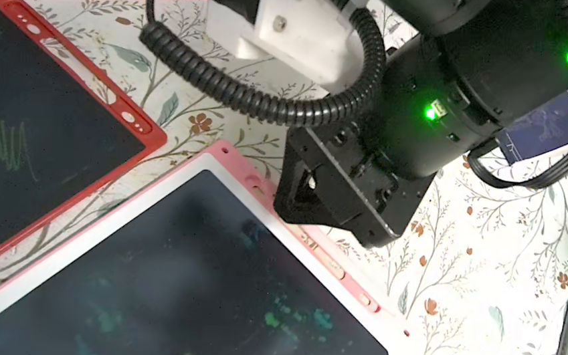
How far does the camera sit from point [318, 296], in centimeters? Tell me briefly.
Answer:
The camera is 30.2 cm from point [318, 296].
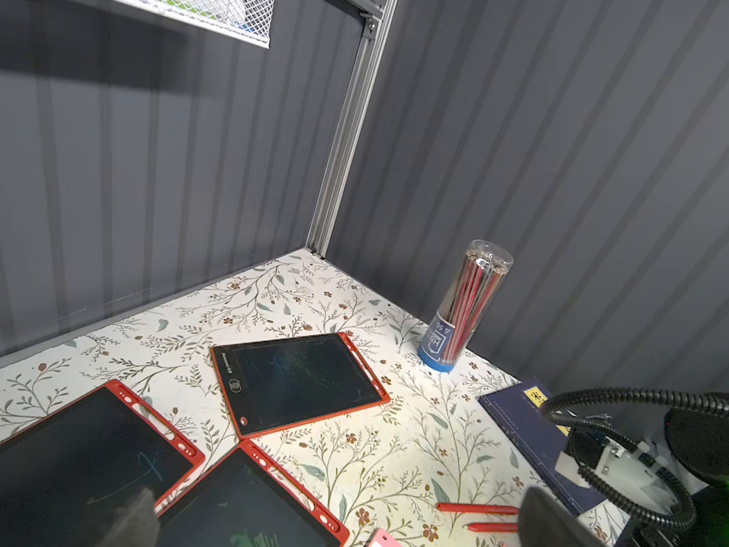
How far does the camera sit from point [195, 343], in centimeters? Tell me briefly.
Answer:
The camera is 48.7 cm from point [195, 343].
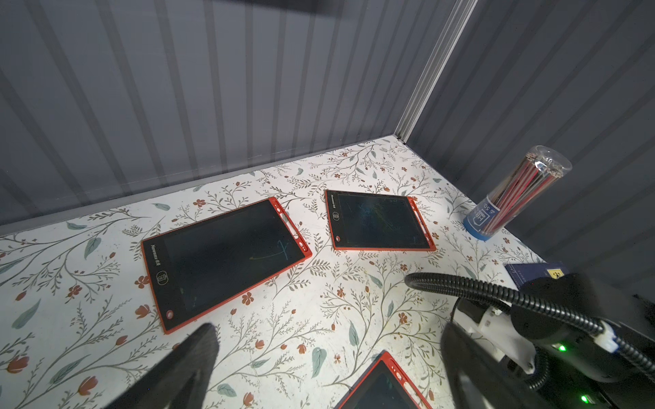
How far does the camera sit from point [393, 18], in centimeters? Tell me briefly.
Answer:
The camera is 49.1 cm from point [393, 18].
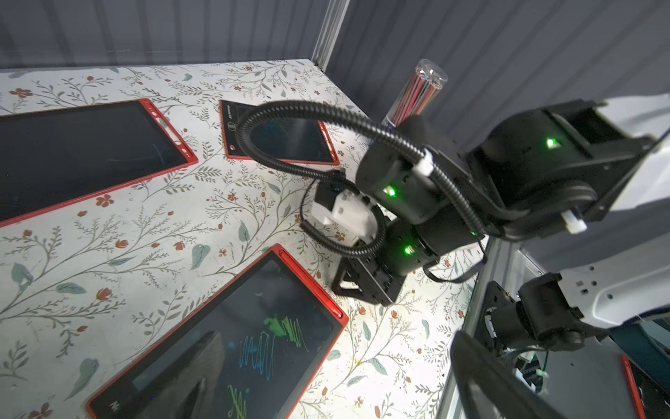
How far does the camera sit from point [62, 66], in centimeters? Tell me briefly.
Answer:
The camera is 37.9 cm from point [62, 66].
